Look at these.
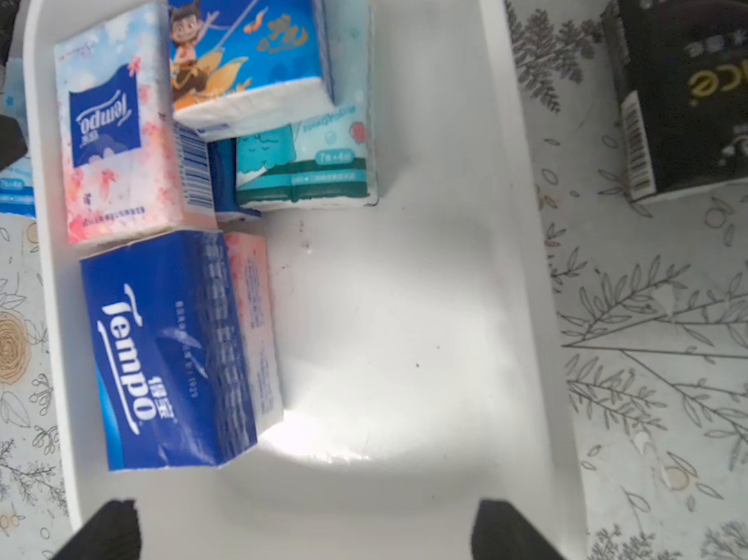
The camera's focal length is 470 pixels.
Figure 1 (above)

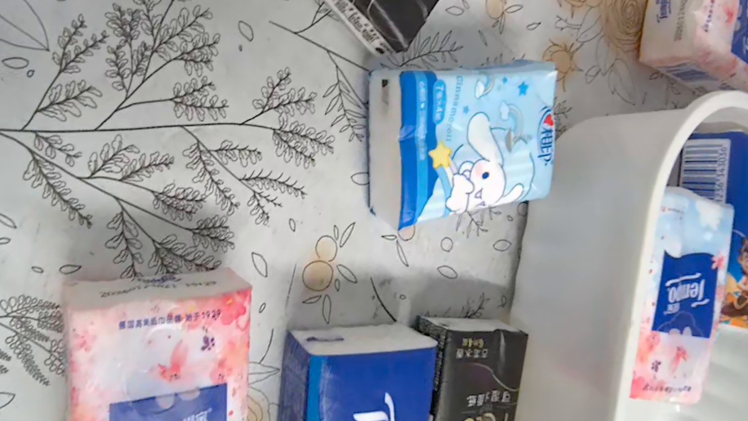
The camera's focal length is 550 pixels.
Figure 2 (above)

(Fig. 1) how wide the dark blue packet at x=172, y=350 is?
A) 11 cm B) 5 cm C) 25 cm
B
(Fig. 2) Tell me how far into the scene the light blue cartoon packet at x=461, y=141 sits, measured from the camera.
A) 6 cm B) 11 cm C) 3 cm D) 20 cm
D
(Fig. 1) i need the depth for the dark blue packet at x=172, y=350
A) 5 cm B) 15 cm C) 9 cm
B
